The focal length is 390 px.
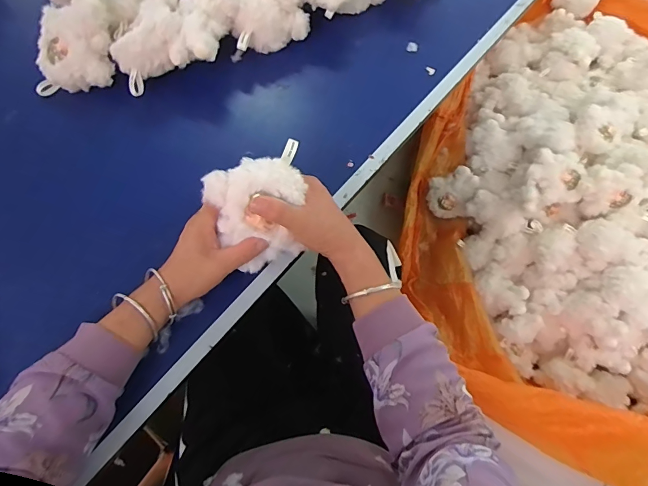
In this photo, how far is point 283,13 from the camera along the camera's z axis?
21.23 inches

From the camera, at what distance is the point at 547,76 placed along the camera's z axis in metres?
1.046

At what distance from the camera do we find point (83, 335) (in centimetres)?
39.1

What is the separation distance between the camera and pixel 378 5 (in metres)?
0.622

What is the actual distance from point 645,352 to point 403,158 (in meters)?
0.712

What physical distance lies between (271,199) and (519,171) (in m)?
0.696

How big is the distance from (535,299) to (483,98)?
0.511m

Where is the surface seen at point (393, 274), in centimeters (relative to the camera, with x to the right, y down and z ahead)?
(10.9, 5.0, 62.6)

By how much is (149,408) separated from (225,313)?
0.126 metres

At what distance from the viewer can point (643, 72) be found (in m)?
0.975

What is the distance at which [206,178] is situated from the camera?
397 millimetres

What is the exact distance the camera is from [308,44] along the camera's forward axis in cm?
58.5

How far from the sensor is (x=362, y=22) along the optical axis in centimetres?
60.7

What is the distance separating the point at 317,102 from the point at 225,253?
0.298 meters

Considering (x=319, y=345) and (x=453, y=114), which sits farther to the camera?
(x=453, y=114)

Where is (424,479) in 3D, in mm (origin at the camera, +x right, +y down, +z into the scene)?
(89, 210, 353)

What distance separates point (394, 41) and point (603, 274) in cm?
64.6

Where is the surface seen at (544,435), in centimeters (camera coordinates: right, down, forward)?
(42.5, 37.2, 78.0)

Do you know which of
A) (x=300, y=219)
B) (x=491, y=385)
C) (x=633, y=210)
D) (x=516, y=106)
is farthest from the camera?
(x=516, y=106)

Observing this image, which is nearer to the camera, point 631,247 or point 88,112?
point 88,112

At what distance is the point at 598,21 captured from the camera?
105.9cm

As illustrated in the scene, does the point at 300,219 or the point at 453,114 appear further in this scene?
the point at 453,114

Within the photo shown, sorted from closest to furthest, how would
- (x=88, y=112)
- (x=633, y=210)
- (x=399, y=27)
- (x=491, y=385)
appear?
(x=88, y=112) → (x=399, y=27) → (x=491, y=385) → (x=633, y=210)
